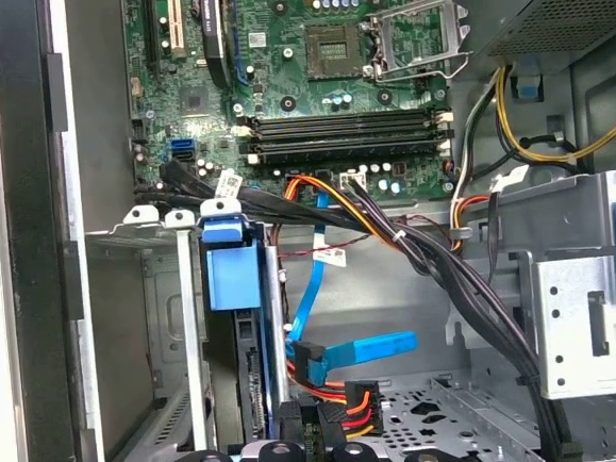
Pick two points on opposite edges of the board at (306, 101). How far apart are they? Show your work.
True span: about 24.2 cm
Opposite edges: (131, 101), (447, 101)
Apparent span = 447 - 131 = 316 px
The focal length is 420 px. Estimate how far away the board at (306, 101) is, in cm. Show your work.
Distance = focal length * true span / apparent span = 420 * 24.2 / 316 = 32.2 cm
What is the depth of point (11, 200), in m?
0.16
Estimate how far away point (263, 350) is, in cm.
19.1
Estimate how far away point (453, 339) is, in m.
0.28
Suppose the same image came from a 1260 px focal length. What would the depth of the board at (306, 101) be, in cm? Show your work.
Distance = focal length * true span / apparent span = 1260 * 24.2 / 316 = 96.5 cm
